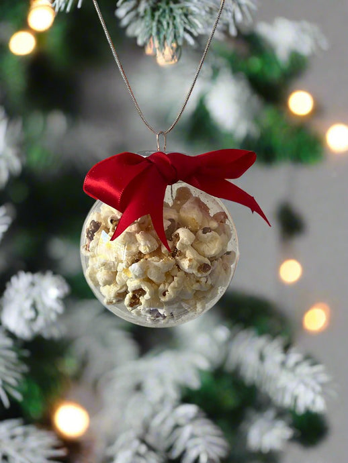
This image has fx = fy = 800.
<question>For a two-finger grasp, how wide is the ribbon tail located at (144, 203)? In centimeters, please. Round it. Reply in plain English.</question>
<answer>The ribbon tail located at (144, 203) measures 2cm across.</answer>
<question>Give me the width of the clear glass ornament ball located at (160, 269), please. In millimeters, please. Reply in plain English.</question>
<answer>From the image, the width of the clear glass ornament ball located at (160, 269) is estimated at 77mm.</answer>
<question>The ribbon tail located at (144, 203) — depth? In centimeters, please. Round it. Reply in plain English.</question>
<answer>From where the picture was taken, the ribbon tail located at (144, 203) is about 38cm away.</answer>
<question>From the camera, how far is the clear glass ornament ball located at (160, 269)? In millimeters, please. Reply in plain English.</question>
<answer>The clear glass ornament ball located at (160, 269) appears at a camera distance of 384mm.</answer>
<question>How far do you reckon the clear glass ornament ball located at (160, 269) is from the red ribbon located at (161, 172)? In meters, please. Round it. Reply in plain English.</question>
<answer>A straight line from the clear glass ornament ball located at (160, 269) to the red ribbon located at (161, 172) would be 0.05m long.</answer>
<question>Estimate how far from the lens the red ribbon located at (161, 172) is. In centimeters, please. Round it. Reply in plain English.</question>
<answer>The depth of the red ribbon located at (161, 172) is 40cm.</answer>
